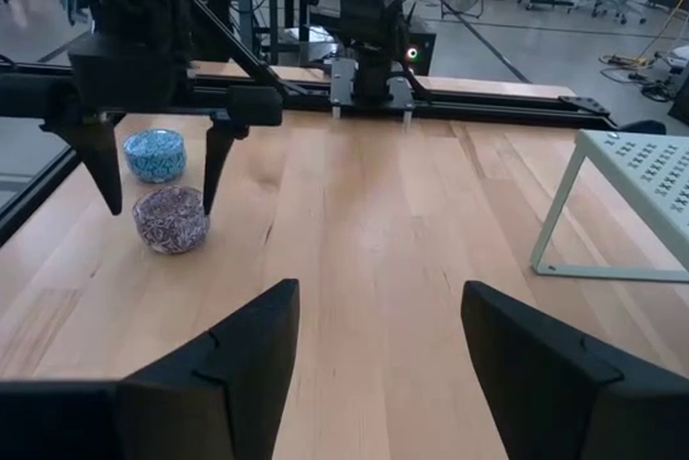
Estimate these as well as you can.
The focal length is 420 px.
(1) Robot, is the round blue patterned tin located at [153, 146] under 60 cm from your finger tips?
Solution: yep
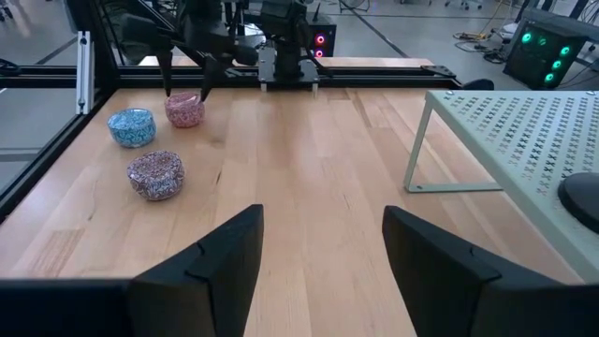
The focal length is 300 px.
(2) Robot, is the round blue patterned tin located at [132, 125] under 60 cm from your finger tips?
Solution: yep
